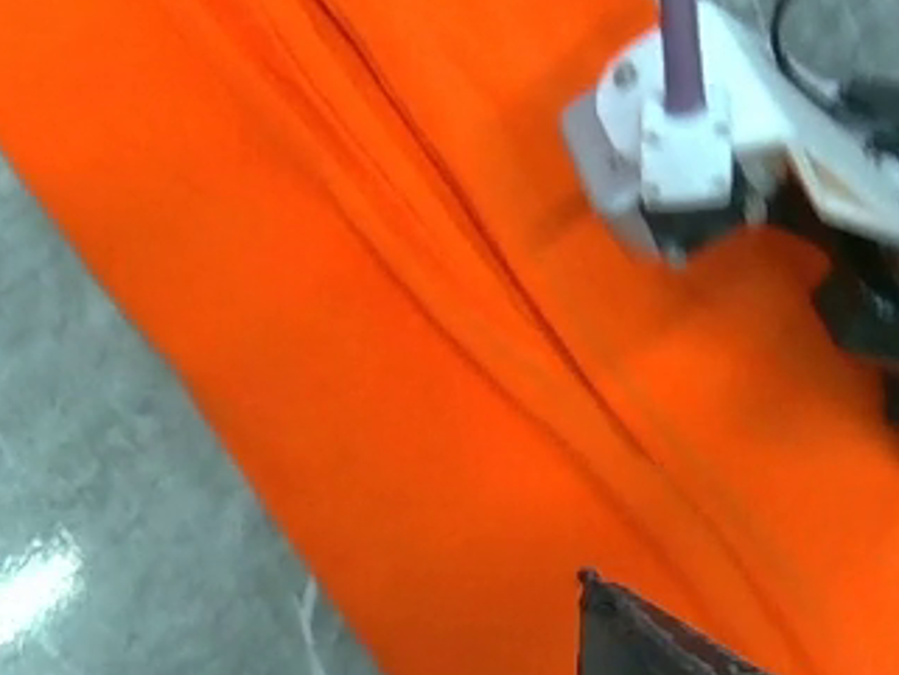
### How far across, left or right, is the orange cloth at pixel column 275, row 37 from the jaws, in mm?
My estimate is 12 millimeters left.

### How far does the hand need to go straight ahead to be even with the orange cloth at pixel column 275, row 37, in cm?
About 24.4 centimeters.

